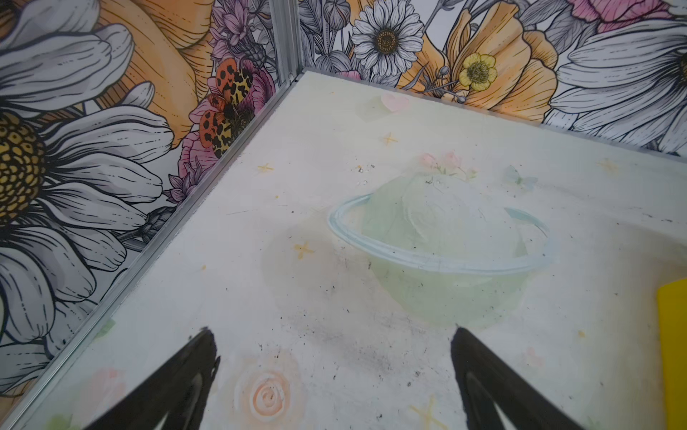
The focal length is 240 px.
From where this photo was taken, how far away is point (x=420, y=178)?
A: 19.9 in B: 9.3 in C: 6.3 in D: 13.6 in
D
From where this photo was taken, how far away is point (x=459, y=126)?
A: 25.8 in B: 15.9 in
B
From where this photo was taken, how far away is point (x=452, y=175)?
A: 29.0 in B: 13.7 in C: 61.1 in
B
From where this photo was taken, how far away is point (x=87, y=17)?
A: 8.3 in B: 3.8 in
A
From where this photo was taken, how far away is point (x=212, y=320)?
A: 9.6 in B: 13.6 in C: 19.4 in D: 6.7 in
A
From where this photo was taken, how far away is point (x=483, y=276)?
A: 10.7 in B: 6.1 in
A
